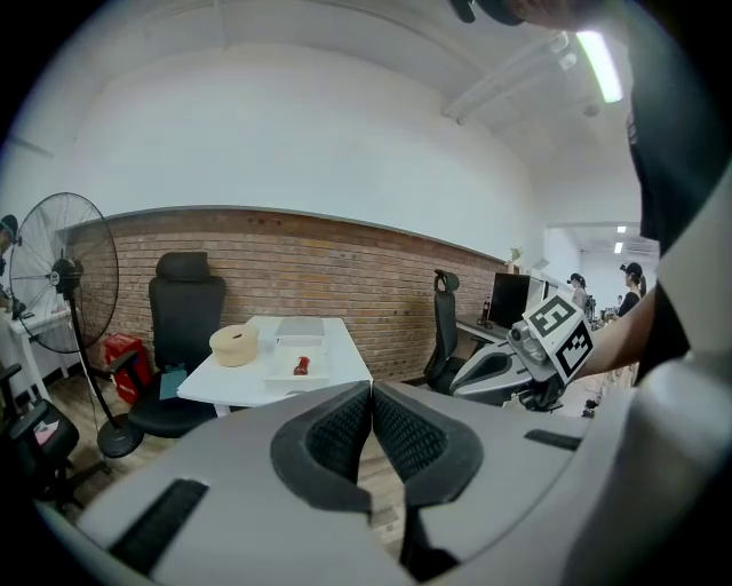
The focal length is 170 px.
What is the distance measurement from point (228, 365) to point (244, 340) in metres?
0.107

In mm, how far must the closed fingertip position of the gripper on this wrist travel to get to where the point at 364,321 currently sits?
1215

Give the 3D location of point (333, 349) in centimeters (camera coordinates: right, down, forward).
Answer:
(-15.2, 24.0, 72.6)

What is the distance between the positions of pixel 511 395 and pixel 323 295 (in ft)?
3.725

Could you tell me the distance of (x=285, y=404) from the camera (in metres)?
0.068

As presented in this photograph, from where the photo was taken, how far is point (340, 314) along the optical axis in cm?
123.9

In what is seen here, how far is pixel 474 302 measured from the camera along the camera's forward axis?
176.5 cm

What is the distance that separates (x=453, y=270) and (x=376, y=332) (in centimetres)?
95.4

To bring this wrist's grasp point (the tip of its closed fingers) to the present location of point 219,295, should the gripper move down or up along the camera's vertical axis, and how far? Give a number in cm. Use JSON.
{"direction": "up", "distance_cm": 4.7}

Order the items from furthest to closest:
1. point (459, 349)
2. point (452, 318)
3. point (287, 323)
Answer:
point (459, 349) → point (452, 318) → point (287, 323)

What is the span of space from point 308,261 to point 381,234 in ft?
1.884

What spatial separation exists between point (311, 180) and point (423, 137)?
102.3 cm

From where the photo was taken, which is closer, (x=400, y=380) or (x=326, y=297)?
(x=326, y=297)

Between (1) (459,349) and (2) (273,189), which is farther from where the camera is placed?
(1) (459,349)

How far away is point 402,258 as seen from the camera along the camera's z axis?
4.435 feet

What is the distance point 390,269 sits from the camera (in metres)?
1.329

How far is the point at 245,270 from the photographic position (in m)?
0.970

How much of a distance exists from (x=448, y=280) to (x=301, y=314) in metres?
1.028

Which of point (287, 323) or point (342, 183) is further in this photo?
point (342, 183)

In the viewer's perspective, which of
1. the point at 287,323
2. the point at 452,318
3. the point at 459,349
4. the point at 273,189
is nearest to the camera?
the point at 287,323

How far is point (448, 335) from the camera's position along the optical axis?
1111 millimetres

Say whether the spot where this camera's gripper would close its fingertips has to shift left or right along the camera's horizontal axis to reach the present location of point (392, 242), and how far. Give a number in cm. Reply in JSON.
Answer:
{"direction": "right", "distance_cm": 18.3}

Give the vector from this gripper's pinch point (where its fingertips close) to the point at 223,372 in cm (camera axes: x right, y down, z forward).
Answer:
(-48.1, 20.1, 32.9)

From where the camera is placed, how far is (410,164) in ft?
3.621

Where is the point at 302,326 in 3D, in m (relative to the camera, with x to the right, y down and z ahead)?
(-0.291, 0.142, 0.731)

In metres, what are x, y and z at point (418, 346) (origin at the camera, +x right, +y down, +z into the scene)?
(0.467, 0.484, 1.551)

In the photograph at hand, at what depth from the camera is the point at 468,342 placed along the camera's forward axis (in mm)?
1456
